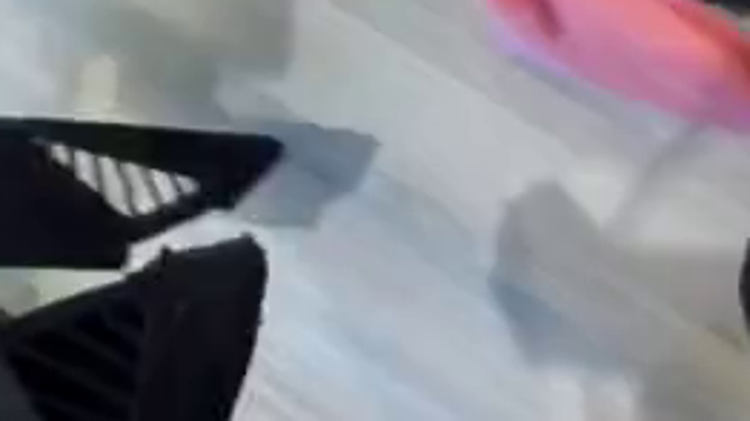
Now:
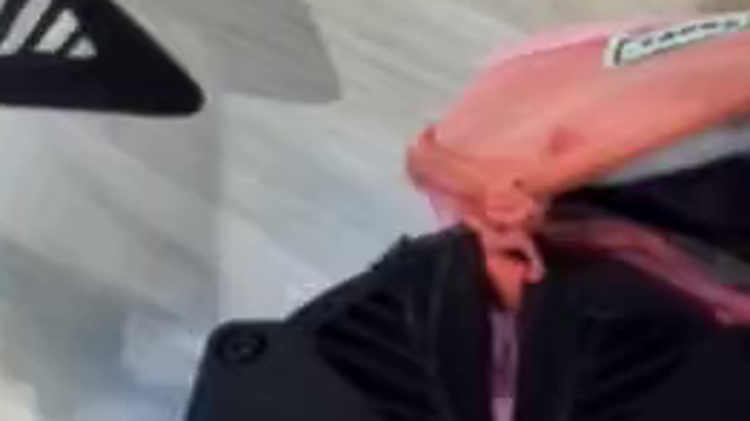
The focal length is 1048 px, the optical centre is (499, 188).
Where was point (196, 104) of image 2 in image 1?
out of view
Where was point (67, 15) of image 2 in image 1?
out of view
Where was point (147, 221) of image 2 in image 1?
out of view
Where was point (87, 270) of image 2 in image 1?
[189, 27]
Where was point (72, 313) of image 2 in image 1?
[176, 61]
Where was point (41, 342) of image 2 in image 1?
[150, 84]
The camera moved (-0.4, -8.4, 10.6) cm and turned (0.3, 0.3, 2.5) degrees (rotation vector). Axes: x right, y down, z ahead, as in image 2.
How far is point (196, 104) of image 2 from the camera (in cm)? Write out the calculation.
Match in image 1: out of view, so can't triangulate
Estimated depth ≈ 23.6 cm
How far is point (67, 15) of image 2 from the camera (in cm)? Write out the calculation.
Match in image 1: out of view, so can't triangulate
Estimated depth ≈ 22.8 cm
